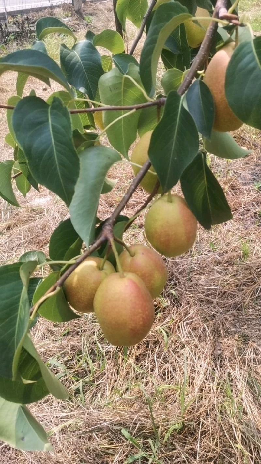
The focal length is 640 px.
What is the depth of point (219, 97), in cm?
62.3
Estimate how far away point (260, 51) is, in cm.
58.4
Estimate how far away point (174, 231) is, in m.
0.697
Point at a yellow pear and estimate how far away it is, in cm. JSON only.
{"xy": [219, 89], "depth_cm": 62.2}
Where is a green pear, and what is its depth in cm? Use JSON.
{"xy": [124, 309], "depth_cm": 62.6}
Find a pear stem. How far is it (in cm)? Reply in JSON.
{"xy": [116, 256], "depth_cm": 63.0}
